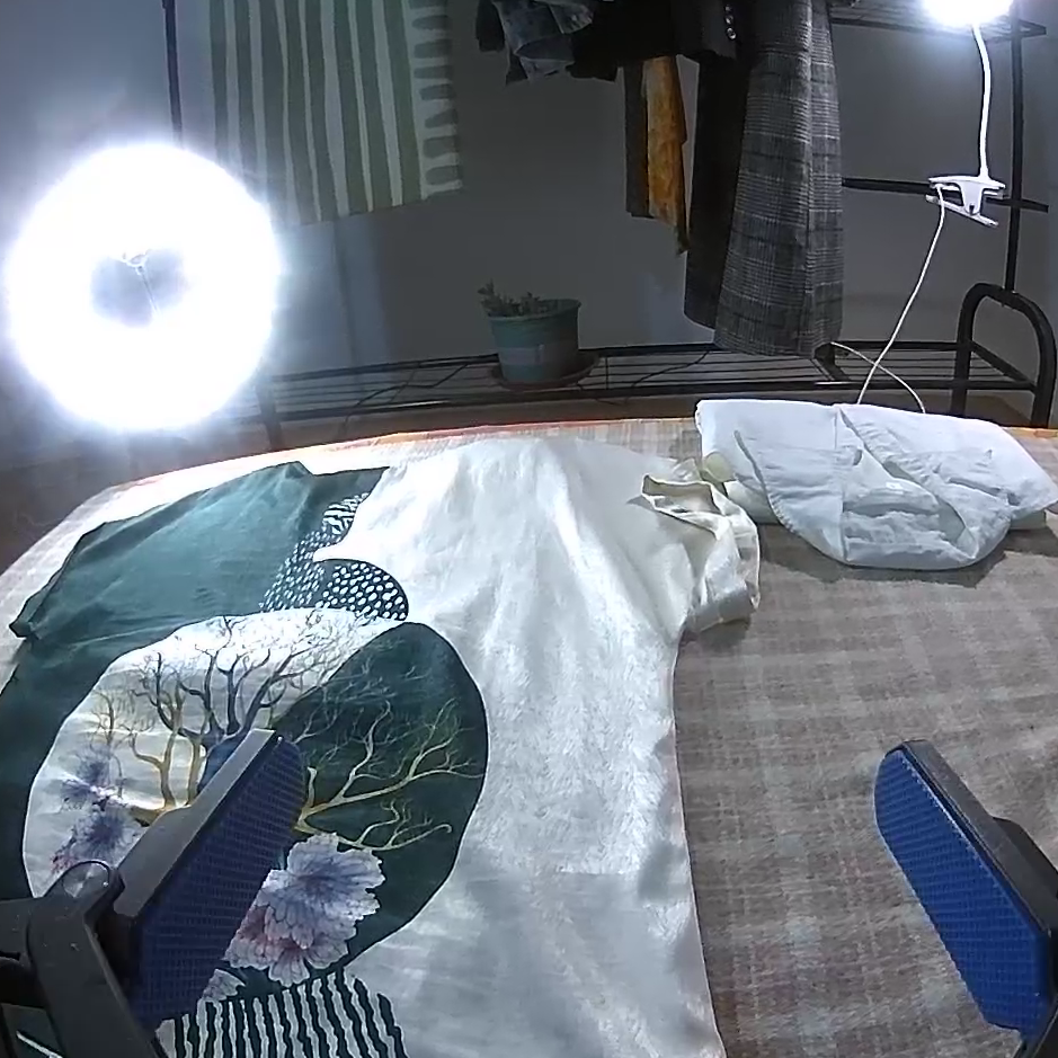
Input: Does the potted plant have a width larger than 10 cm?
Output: Yes.
